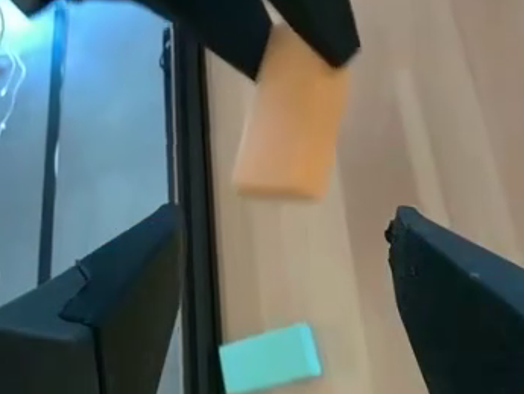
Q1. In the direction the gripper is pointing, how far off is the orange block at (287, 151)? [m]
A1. 0.043 m.

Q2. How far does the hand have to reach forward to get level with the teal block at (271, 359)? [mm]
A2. Looks like 140 mm.

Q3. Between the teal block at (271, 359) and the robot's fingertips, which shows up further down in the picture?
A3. In the picture, the teal block at (271, 359) appears further down.

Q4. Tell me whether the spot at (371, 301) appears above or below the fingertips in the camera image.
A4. In the camera image, the spot at (371, 301) is below the fingertips.

